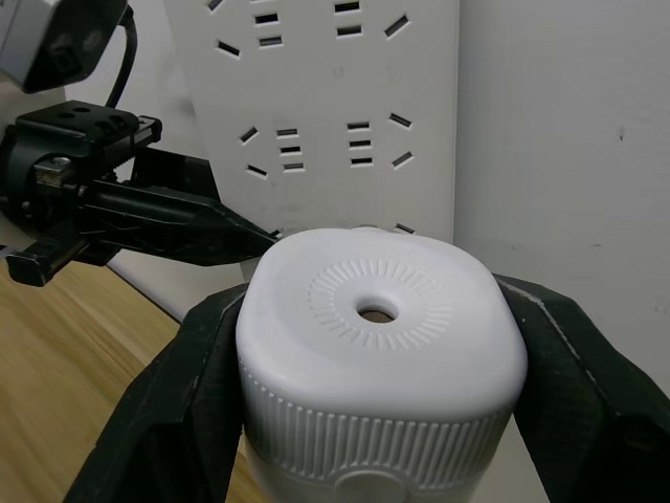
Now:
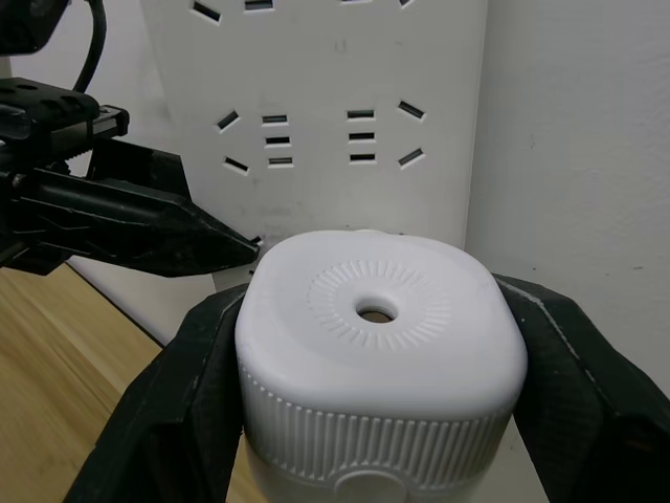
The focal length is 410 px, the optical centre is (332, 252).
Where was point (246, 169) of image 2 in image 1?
[265, 174]
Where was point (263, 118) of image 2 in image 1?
[277, 132]
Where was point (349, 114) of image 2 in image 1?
[348, 126]
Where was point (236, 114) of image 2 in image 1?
[255, 130]
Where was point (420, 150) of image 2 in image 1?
[409, 153]
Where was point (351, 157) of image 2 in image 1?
[352, 161]
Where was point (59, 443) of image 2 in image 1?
[100, 416]
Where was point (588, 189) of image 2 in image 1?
[555, 179]
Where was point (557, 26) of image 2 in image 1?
[521, 45]
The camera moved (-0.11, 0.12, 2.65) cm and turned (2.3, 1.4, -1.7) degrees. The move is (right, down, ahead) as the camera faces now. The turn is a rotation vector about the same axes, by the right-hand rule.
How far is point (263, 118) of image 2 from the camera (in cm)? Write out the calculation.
Match in image 1: (277, 132)
Lens distortion: small
Corrected for the turn = (277, 132) rotated by (-2.3, -1.4, 1.7) degrees = (271, 148)
Shift in y = 148 - 118 = 30 px
Pixels from centre = 148 - 252 = -104 px
Depth = (focal length * move down - pixels from centre * move ahead) / shift = (410 * 0.12 - (-104) * 2.65) / 30 = (49.2 - (-275.6)) / 30 = 324.8 / 30 = 10.8 cm
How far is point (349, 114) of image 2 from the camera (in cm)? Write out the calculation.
Match in image 1: (348, 126)
Lens distortion: small
Corrected for the turn = (348, 126) rotated by (-2.3, -1.4, 1.7) degrees = (341, 144)
Shift in y = 144 - 114 = 30 px
Pixels from centre = 144 - 252 = -108 px
Depth = (focal length * move down - pixels from centre * move ahead) / shift = (410 * 0.12 - (-108) * 2.65) / 30 = (49.2 - (-286.2)) / 30 = 335.4 / 30 = 11.2 cm
